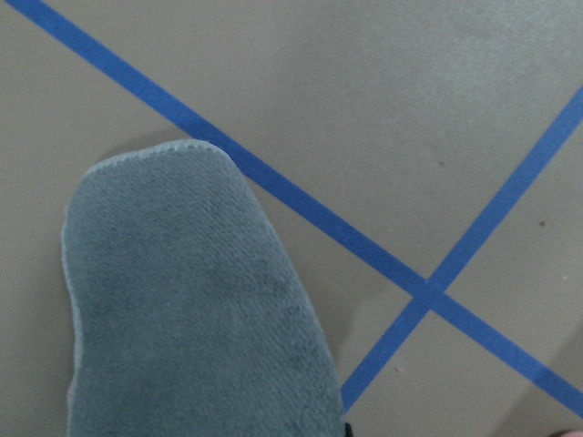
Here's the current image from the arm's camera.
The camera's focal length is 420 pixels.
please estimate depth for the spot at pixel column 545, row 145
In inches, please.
7.5 inches

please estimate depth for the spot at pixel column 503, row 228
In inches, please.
7.7 inches

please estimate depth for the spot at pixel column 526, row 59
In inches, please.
7.3 inches

